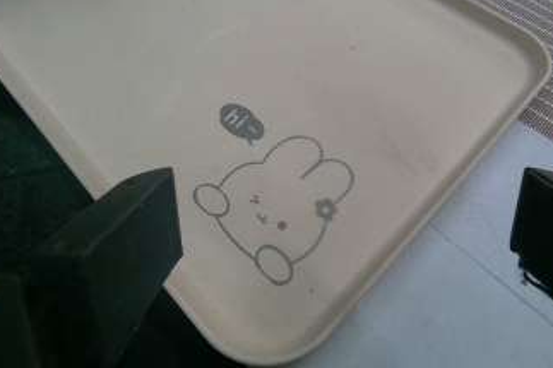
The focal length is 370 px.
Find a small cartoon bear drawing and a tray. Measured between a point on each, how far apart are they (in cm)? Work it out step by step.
Small cartoon bear drawing: pixel (273, 202), depth ≈ 19.3 cm
Tray: pixel (310, 79), depth ≈ 23.7 cm
Difference across the image ≈ 7.6 cm
Depth difference = 23.7 − 19.3 = 4.4 cm
Straight-line distance = √(difference across the image² + depth difference²) = √(7.6² + 4.4²) = 8.8 cm
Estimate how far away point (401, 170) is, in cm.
20.5
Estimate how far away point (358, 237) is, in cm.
18.5
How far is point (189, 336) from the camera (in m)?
0.159
